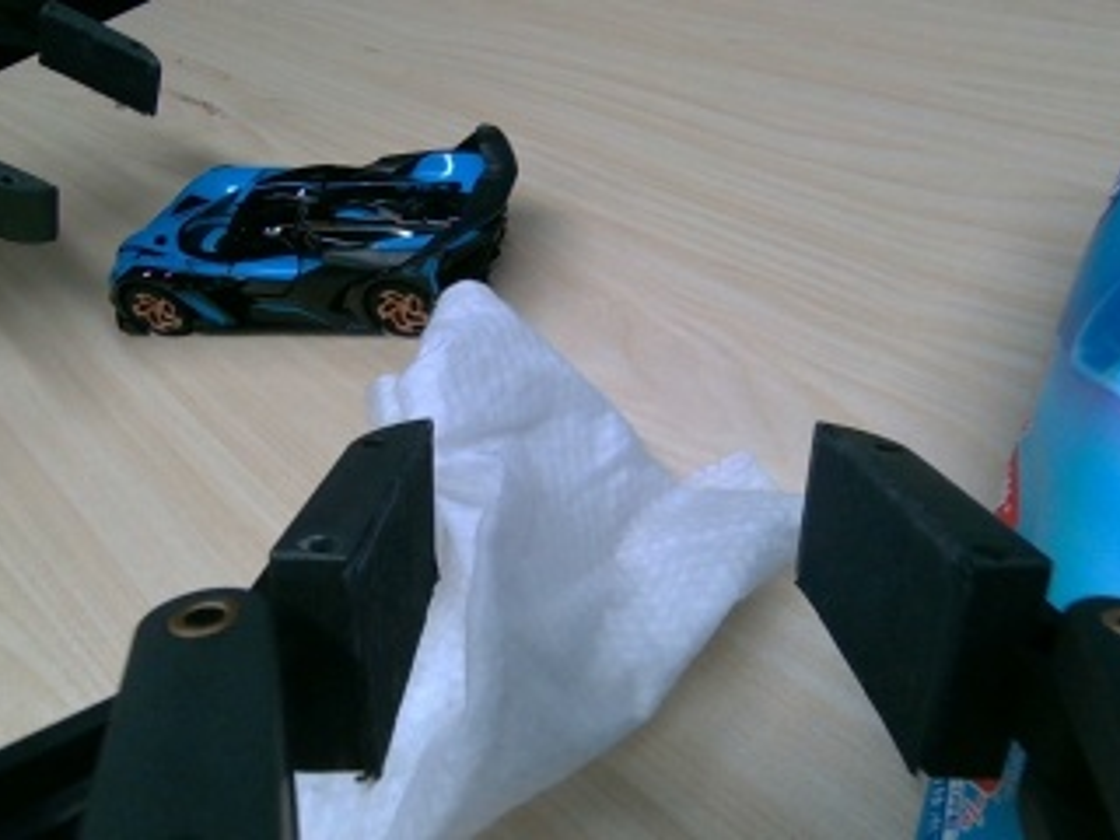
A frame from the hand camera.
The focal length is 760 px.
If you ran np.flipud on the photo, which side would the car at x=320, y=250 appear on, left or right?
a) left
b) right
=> a) left
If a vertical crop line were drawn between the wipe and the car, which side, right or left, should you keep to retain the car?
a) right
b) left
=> b) left
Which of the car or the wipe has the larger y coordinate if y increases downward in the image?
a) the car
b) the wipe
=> b) the wipe
